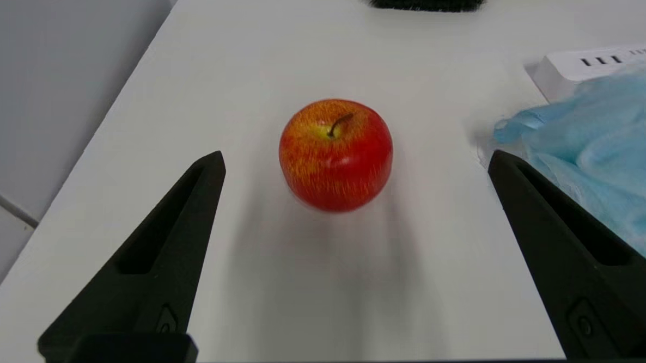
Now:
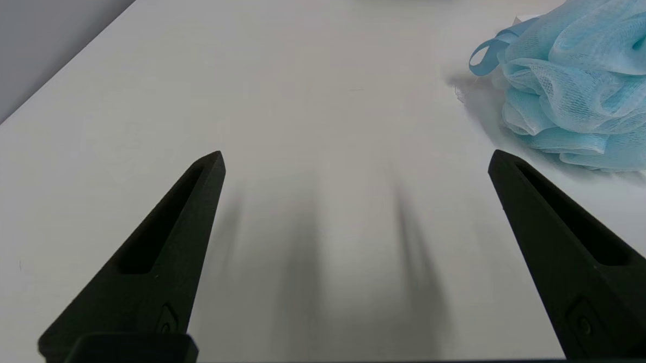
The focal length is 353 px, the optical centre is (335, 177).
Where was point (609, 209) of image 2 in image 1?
hidden
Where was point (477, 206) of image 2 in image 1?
[498, 309]
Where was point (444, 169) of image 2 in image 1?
[466, 261]
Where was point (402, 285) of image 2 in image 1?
out of view
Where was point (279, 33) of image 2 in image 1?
[294, 79]
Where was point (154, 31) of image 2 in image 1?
[170, 85]
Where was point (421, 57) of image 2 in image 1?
[442, 105]
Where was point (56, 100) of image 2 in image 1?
[87, 183]
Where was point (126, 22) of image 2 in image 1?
[141, 73]
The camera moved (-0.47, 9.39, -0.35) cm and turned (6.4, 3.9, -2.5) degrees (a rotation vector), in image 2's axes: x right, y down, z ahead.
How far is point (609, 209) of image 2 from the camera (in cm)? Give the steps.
Match in image 1: hidden, so can't triangulate
Estimated depth ≈ 22.1 cm
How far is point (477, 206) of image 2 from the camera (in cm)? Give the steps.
Match in image 1: (498, 309)
Lens distortion: small
Without the rotation = (498, 309) rotated by (-6.4, -3.9, 2.5) degrees = (470, 358)
Disparity in y = 358 - 206 = 152 px
Pixels from centre = 358 - 177 = 181 px
Depth = (focal length · move down - pixels from centre · move ahead) / disparity = (353 · 9.39 - 181 · (-0.35)) / 152 = (3314.67 - (-63.35)) / 152 = 3378.02 / 152 = 22.2 cm
